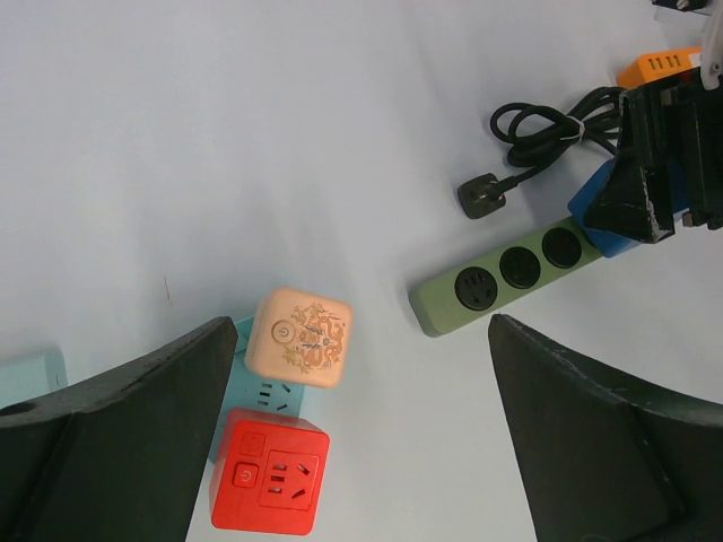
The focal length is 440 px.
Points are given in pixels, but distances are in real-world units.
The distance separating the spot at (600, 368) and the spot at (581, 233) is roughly 0.334 metres.
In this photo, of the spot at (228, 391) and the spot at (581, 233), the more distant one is the spot at (581, 233).
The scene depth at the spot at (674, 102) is 0.264 metres.
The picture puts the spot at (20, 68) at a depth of 0.367 metres.
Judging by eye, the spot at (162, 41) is 0.393 metres from the camera.
